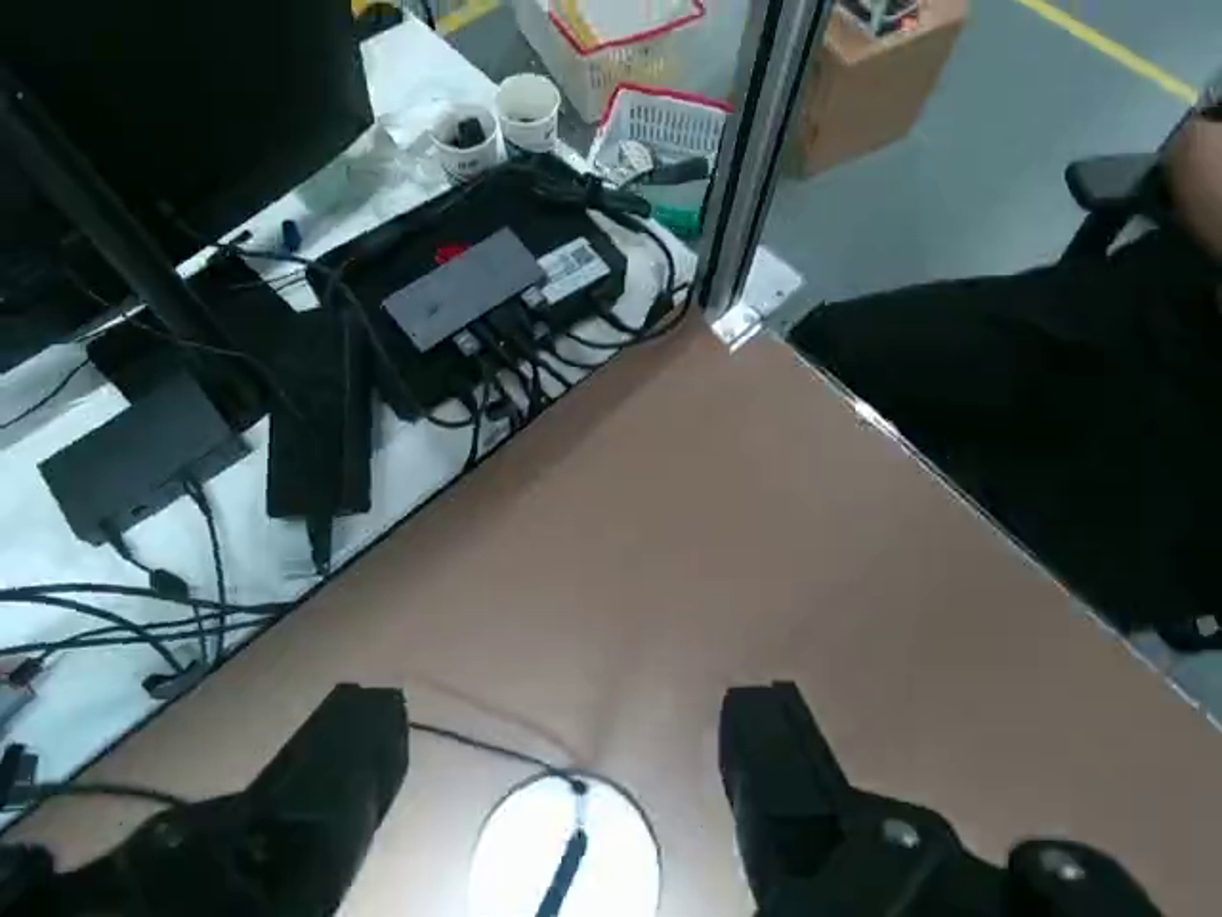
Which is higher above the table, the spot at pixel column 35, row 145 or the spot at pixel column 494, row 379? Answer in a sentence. It's the spot at pixel column 35, row 145.
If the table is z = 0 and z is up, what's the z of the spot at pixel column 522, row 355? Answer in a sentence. Its height is 3.1 centimeters.
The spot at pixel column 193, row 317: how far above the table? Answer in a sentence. It's 14.8 centimeters up.
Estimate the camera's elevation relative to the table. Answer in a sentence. The camera is at 62.0 centimeters.
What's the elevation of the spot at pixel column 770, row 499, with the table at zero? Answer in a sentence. Its height is 0.0 centimeters.
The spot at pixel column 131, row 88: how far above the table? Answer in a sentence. Its height is 28.3 centimeters.
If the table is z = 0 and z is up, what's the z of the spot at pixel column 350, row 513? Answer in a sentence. It's 1.6 centimeters up.
